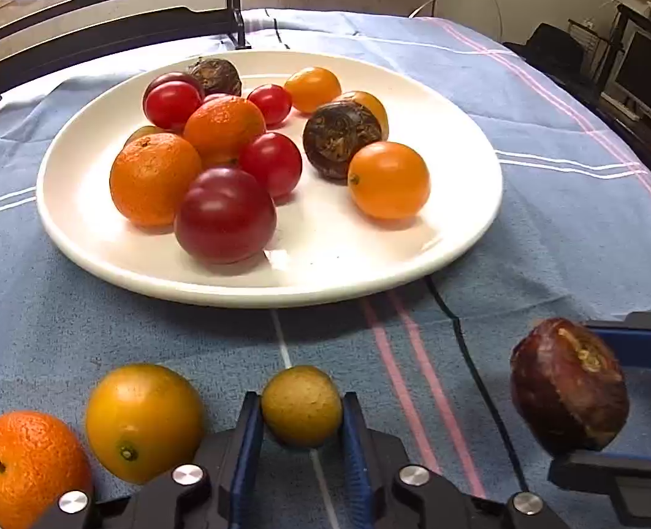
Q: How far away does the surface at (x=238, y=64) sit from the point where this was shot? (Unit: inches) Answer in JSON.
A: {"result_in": 10.7}
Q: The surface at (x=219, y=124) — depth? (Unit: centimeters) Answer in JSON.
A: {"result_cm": 17.0}
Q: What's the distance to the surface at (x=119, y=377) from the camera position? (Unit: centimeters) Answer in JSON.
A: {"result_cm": 9.2}
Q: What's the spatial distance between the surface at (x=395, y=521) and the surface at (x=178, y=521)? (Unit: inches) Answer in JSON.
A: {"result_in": 1.7}
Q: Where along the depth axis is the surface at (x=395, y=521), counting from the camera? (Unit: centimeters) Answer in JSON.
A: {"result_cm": 6.2}
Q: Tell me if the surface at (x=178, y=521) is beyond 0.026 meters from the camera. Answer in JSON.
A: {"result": true}
